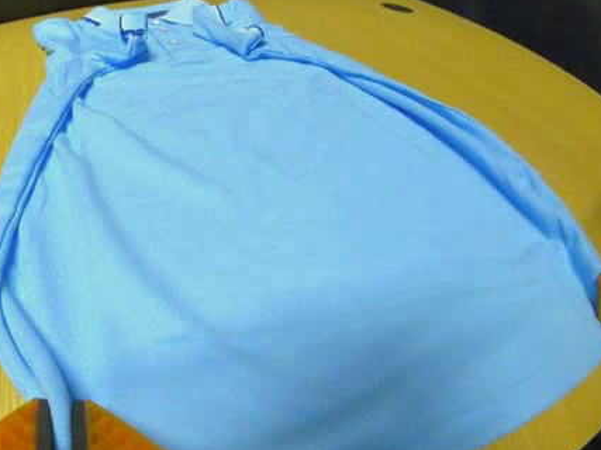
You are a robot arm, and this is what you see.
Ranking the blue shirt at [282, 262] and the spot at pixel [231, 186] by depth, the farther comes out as the spot at pixel [231, 186].
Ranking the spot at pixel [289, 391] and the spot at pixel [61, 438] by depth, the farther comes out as the spot at pixel [289, 391].
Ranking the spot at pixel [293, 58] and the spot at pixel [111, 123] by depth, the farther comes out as the spot at pixel [293, 58].
